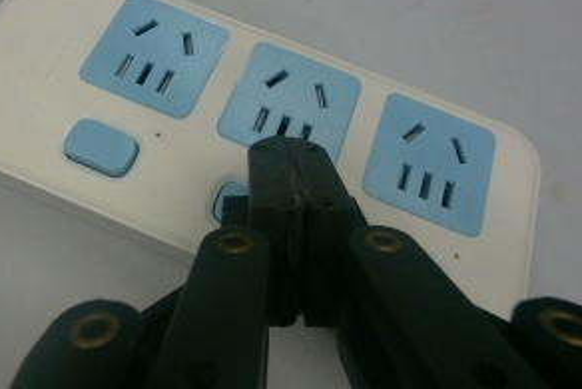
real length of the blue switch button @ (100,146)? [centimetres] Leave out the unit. 1.9
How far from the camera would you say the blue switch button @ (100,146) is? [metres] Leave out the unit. 0.112
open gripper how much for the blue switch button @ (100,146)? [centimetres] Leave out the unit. 1.2
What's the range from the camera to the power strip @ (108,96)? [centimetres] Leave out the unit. 12.0
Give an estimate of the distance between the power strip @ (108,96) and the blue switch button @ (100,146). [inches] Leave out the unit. 0.6
